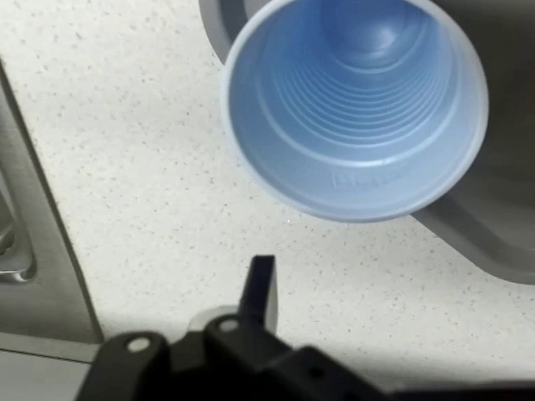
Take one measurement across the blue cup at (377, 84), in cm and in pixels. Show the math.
Real size ≈ 9.0 cm
Opposite edges: (248, 165), (462, 32)
Apparent size = √((462 - 248)² + (165 - 32)²) = 252 px
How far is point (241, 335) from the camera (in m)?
0.108
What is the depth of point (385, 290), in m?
0.399
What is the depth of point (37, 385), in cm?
51.2
